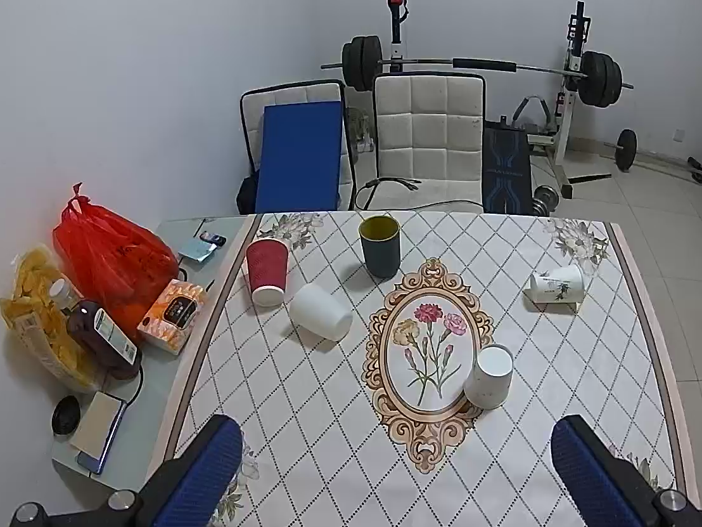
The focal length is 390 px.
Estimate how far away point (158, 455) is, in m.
0.524
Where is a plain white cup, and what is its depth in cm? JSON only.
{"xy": [315, 309], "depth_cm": 62.0}
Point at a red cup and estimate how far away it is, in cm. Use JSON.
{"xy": [265, 255], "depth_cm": 69.5}
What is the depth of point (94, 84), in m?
0.569
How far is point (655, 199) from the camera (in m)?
2.026
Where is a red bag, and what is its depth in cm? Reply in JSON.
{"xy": [118, 264], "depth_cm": 62.1}
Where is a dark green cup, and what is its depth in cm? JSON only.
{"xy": [378, 232], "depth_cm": 70.3}
